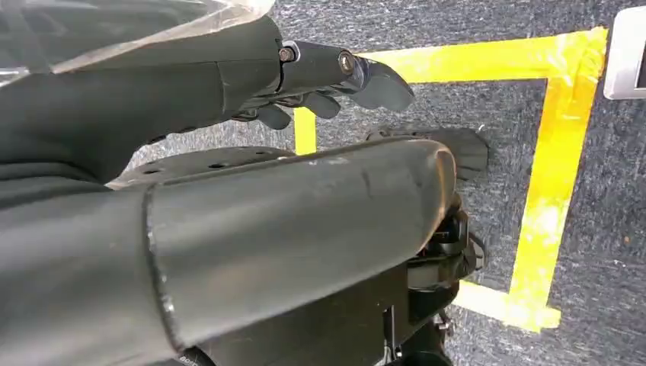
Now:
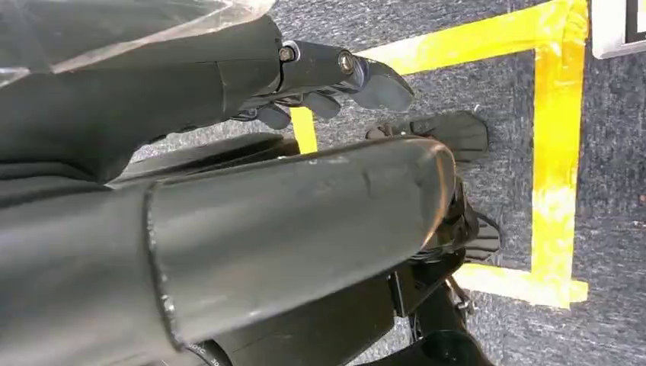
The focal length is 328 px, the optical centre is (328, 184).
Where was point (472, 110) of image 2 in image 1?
[476, 130]
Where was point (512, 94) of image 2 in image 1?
[518, 120]
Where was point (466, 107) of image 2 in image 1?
[471, 126]
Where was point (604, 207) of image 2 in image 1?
[589, 243]
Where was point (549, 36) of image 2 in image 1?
[564, 68]
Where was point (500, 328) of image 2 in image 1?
[471, 342]
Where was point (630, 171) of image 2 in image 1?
[619, 212]
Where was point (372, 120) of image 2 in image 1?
[375, 123]
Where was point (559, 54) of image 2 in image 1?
[571, 87]
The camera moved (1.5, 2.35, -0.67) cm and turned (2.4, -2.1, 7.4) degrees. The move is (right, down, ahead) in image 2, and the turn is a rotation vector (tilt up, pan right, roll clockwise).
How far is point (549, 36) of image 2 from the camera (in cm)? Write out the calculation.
Same point in image 1: (564, 68)
Lens distortion: small
Corrected for the turn = (564, 68) rotated by (-2.4, 2.1, -7.4) degrees = (562, 50)
Shift in y = 50 - 36 = 14 px
Pixels from centre = 50 - 184 = -134 px
Depth = (focal length × move down - pixels from centre × move ahead) / shift = (328 × 2.35 - (-134) × (-0.67)) / 14 = (770.8 - 89.78) / 14 = 681.02 / 14 = 48.6 cm
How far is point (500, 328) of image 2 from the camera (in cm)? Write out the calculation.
Same point in image 1: (471, 342)
Lens distortion: small
Corrected for the turn = (471, 342) rotated by (-2.4, 2.1, -7.4) degrees = (510, 341)
Shift in y = 341 - 328 = 13 px
Pixels from centre = 341 - 184 = 157 px
Depth = (focal length × move down - pixels from centre × move ahead) / shift = (328 × 2.35 - 157 × (-0.67)) / 13 = (770.8 - (-105.19)) / 13 = 875.99 / 13 = 67.4 cm
